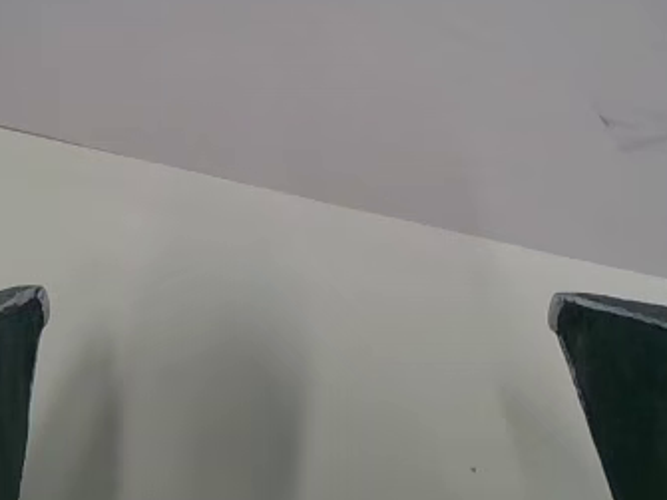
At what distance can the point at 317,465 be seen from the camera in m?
0.128

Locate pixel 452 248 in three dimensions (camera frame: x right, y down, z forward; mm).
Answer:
(27, -1, 185)

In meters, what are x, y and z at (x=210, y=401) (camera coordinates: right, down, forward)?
(-0.020, 0.025, 0.129)

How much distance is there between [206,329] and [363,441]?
0.033 metres

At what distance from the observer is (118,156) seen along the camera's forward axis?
16.3cm

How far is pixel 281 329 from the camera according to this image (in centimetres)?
14.5

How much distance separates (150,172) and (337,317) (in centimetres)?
5.0

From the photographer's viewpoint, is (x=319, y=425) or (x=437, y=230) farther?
(x=437, y=230)

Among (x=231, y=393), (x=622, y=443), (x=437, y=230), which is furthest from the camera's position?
(x=437, y=230)

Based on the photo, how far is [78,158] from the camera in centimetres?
15.8

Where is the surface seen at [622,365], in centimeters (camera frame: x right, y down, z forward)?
(3.2, 1.3, 9.2)

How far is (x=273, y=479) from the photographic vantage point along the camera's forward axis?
124 mm

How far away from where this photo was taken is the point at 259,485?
0.122 m

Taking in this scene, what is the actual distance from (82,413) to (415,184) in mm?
109

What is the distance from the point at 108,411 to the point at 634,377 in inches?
2.95

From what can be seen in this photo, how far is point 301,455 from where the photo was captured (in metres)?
0.128

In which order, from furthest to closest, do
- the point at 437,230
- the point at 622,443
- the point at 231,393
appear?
the point at 437,230
the point at 231,393
the point at 622,443

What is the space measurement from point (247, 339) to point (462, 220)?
0.077 metres

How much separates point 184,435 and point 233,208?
5.7 cm

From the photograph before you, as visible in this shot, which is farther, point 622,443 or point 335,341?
point 335,341

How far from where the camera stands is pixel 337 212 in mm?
179

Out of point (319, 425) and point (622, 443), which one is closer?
point (622, 443)

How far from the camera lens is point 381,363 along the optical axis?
0.148m
